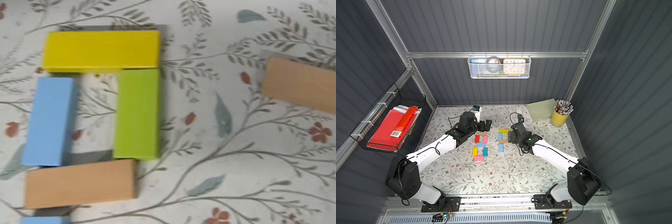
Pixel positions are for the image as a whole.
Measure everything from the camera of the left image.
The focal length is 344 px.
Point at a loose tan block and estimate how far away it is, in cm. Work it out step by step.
Pixel: (318, 89)
Edge pixels: (314, 109), (324, 68)
Span in the image = √((324 − 314)² + (109 − 68)²) = 42 px
True span ≈ 2.8 cm
Distance from the camera = focal length × true span ÷ span in the image = 344 × 2.8 ÷ 42 = 22.9 cm
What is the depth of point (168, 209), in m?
0.236
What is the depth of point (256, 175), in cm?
23.8
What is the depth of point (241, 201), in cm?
23.4
